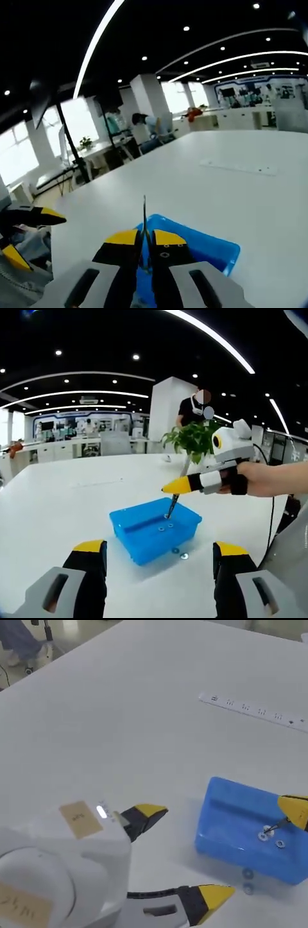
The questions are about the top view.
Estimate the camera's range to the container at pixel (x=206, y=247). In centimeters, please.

15.3 cm

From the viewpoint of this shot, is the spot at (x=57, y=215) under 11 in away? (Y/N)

Y

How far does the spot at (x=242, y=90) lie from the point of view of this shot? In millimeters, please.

4067 mm

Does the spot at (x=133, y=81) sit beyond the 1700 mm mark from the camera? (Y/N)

Y

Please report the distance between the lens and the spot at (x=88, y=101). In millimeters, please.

3799 mm

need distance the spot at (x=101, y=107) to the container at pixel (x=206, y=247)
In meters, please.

1.850 m

